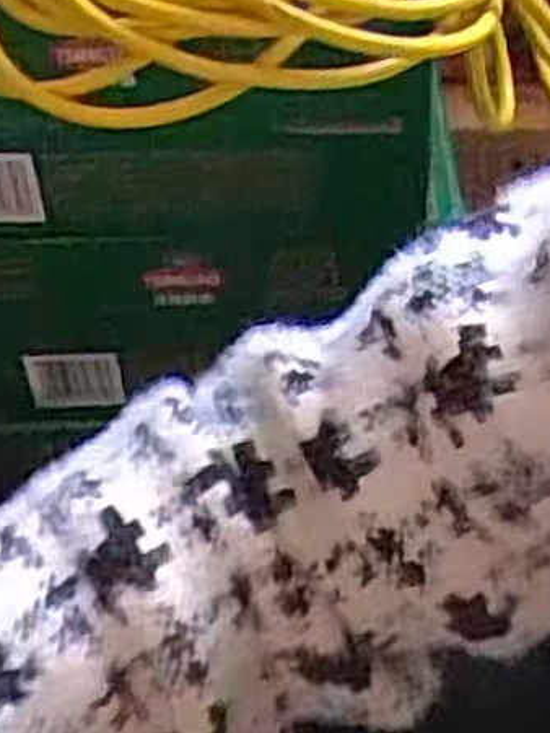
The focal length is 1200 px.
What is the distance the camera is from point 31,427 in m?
0.634

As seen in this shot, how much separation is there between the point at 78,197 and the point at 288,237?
9.6cm

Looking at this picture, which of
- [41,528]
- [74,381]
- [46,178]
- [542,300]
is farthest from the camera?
[74,381]

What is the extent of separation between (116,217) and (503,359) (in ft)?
0.937

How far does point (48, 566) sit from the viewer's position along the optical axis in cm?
33.1

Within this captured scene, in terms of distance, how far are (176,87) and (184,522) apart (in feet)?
0.553

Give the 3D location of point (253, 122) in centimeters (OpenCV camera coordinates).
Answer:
(-0.9, -10.1, 49.4)

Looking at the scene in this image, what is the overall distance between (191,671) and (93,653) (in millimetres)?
27

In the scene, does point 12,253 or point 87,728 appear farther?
point 12,253

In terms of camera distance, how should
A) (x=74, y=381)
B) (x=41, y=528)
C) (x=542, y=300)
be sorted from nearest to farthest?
(x=542, y=300) → (x=41, y=528) → (x=74, y=381)

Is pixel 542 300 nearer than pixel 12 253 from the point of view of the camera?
Yes

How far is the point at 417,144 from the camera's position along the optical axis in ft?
1.652

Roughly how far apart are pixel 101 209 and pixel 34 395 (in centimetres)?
12.4

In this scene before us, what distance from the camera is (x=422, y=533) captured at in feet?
1.041

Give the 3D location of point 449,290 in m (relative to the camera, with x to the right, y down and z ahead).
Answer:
(0.045, -0.020, 0.309)

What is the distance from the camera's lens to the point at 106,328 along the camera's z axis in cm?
58.9

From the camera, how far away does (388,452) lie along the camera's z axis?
31.5cm

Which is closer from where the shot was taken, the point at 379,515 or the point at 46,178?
the point at 379,515

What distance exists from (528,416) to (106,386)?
1.174ft

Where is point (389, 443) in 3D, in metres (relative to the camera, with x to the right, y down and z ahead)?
(0.030, 0.020, 0.315)

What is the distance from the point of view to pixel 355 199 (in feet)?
1.716

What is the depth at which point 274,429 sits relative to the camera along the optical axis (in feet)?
1.131

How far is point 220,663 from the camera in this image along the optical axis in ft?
1.085
